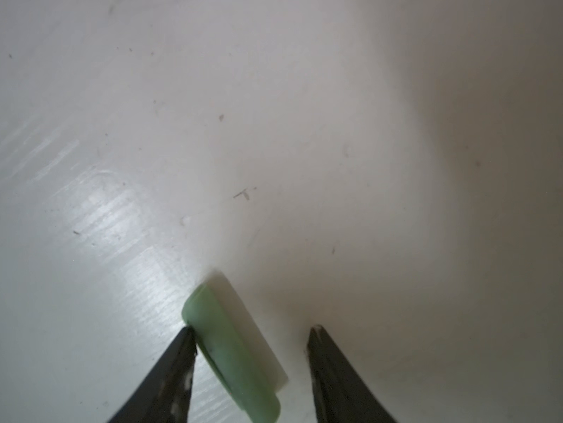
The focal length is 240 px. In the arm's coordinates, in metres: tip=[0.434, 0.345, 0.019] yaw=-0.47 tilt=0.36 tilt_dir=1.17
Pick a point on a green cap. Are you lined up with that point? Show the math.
Green cap: pixel (227, 341)
Going straight down, the gripper lands at: (249, 331)
Gap right in the picture ≈ -0.008 m
Gap up in the picture ≈ -0.001 m
Picture right, in the arm's axes = (cos(yaw), sin(yaw)) = (cos(-0.47), sin(-0.47)) = (0.892, -0.453)
Picture up, in the arm's axes = (-sin(yaw), cos(yaw)) = (0.453, 0.892)
Move = gap right × picture right + gap up × picture up = -0.008 × (0.892, -0.453) + (-0.001) × (0.453, 0.892) = (-0.008, 0.003) m
Goal = tip + move = (0.434, 0.345) + (-0.008, 0.003) = (0.426, 0.348) m
Distance to move = √((-0.008)² + 0.003²) = 0.009 m
Lined up (within 0.02 m)? 0.009 < 0.02, so yes
